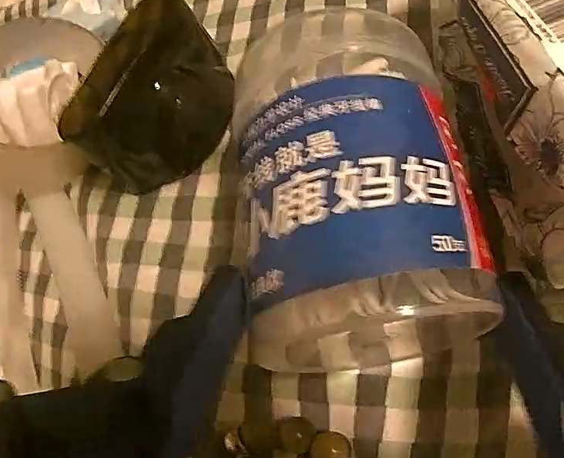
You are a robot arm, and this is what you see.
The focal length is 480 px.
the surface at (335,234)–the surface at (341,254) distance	0.004m
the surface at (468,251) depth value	0.093m
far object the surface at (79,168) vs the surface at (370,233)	the surface at (79,168)
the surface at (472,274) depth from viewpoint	0.092m
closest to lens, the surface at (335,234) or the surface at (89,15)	the surface at (335,234)
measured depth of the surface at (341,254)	0.092m
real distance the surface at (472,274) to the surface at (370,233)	0.023m
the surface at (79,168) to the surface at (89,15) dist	0.093m
